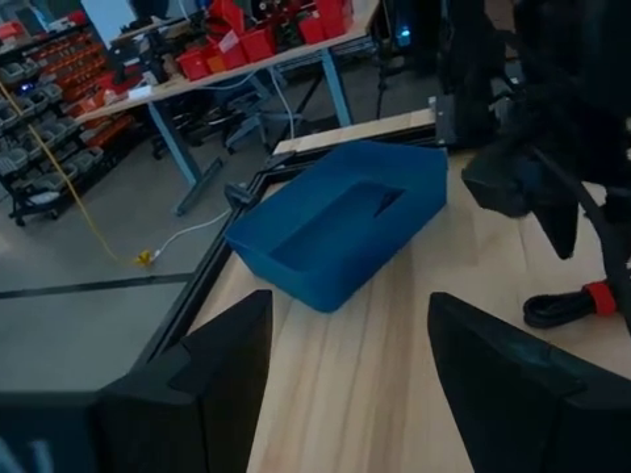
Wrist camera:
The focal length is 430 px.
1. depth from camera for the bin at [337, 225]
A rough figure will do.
About 0.6 meters.
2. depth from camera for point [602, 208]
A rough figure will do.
About 0.3 meters.
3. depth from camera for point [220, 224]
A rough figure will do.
About 2.8 meters.
